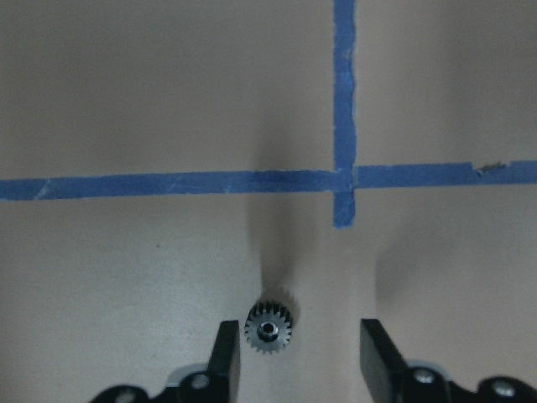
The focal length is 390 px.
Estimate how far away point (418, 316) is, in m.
0.181
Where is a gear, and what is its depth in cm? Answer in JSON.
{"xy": [269, 322], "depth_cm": 17.9}
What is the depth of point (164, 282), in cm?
18.6
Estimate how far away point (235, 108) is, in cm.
17.2
